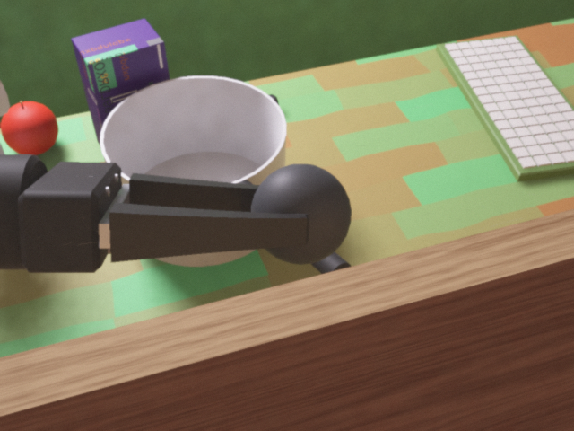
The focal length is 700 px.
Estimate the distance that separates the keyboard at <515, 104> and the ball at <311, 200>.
about 66.6 cm

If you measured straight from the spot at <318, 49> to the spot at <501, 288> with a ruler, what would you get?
about 124.1 cm

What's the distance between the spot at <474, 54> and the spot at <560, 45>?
about 15.3 cm

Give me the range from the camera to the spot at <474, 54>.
about 103.8 cm

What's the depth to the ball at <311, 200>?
about 37.1 cm

